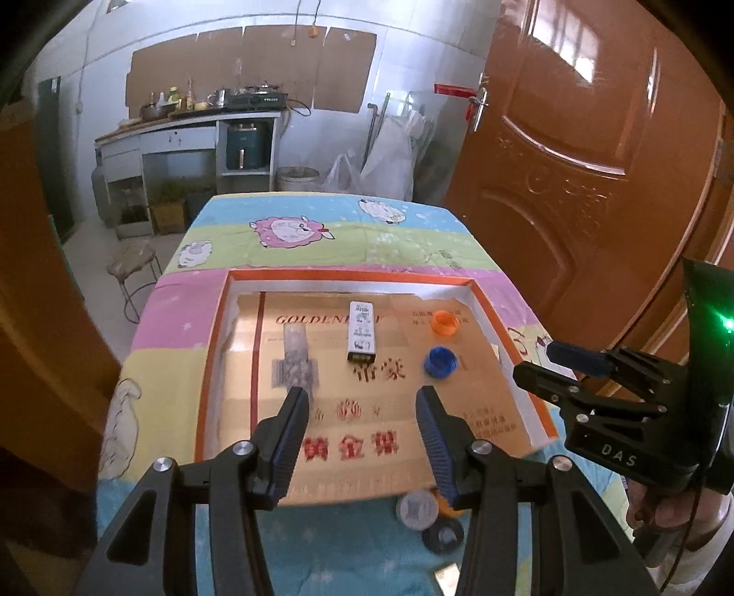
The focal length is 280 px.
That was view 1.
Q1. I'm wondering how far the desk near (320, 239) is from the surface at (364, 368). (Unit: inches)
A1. ~9.4 inches

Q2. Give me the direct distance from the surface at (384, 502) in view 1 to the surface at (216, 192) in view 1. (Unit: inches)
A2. ~70.5 inches

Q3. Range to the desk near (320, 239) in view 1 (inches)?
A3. ~16.2 inches

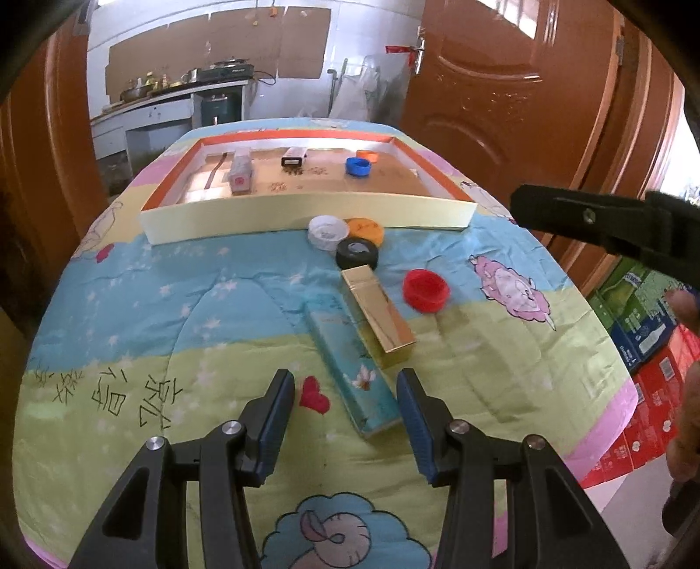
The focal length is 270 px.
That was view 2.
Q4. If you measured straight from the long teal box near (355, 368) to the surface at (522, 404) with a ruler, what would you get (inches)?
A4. ~4.2 inches

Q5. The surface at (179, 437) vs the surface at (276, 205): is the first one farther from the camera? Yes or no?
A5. no

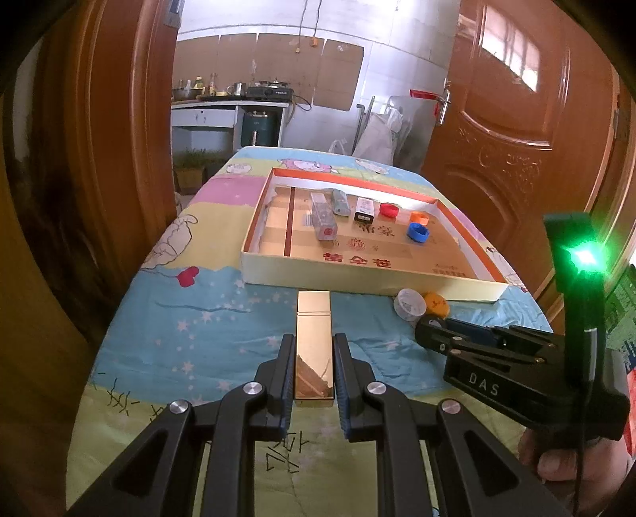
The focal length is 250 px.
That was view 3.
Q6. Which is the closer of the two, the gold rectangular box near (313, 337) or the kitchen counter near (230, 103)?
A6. the gold rectangular box

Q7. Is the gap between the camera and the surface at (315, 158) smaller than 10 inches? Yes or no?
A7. no

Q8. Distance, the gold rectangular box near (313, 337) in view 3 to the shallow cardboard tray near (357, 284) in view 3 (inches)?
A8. ~4.2 inches

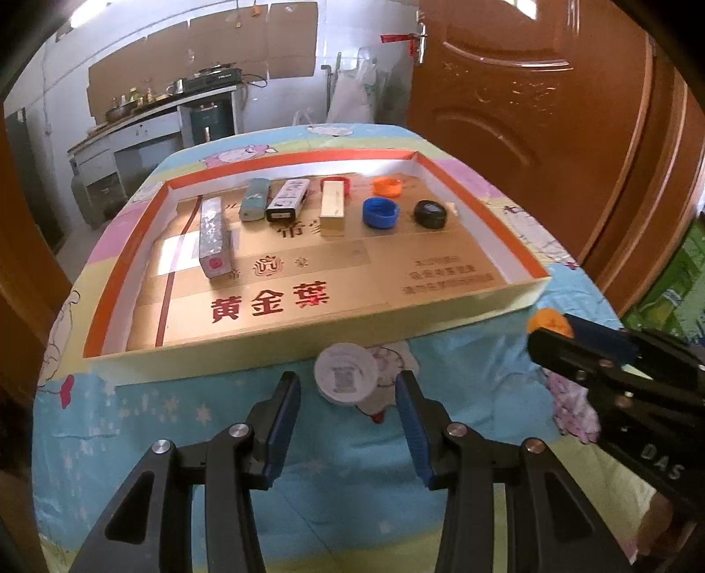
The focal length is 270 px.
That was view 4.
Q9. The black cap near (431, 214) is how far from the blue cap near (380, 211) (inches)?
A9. ~1.7 inches

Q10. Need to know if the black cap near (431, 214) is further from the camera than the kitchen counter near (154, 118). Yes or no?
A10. no

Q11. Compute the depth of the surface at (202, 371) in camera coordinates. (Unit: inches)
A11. ~4.9 inches

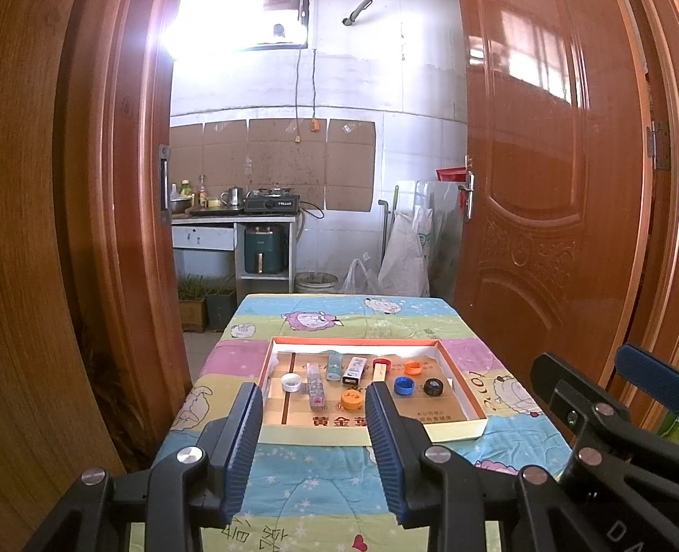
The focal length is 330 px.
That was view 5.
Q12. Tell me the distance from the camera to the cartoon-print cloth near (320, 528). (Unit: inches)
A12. ~9.7 inches

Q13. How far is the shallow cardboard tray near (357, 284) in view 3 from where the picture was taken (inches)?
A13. ~8.4 inches

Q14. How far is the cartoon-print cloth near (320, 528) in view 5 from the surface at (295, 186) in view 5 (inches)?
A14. ~87.5 inches

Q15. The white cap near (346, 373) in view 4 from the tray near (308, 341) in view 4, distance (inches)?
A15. ~0.9 inches

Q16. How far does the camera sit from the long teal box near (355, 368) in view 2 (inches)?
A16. ~4.9 inches

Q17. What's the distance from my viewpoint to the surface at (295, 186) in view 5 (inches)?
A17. ~89.5 inches

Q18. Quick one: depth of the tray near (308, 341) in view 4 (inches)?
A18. ~5.0 inches

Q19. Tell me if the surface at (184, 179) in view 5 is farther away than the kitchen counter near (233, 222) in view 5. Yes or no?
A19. yes

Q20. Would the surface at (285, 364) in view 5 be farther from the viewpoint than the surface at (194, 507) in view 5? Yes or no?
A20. yes

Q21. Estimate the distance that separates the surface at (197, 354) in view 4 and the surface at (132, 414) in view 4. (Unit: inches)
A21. ~2.5 inches

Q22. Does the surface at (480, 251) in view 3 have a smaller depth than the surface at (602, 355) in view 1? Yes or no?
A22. no

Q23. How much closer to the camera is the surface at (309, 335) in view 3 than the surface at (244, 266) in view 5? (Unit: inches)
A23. 73.2 inches

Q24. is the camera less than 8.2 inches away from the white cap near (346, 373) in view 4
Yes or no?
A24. yes

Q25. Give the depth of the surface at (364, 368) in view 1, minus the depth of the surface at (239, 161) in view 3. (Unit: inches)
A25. -8.5 inches

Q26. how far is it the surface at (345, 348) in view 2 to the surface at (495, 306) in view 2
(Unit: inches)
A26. ~4.8 inches

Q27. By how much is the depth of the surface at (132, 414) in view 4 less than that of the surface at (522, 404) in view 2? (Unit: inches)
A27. 0.9 inches

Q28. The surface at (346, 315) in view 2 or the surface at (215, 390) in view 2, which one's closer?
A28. the surface at (215, 390) in view 2

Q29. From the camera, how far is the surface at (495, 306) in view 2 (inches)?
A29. ~7.1 inches

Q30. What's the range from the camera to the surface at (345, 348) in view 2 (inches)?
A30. ~5.2 inches

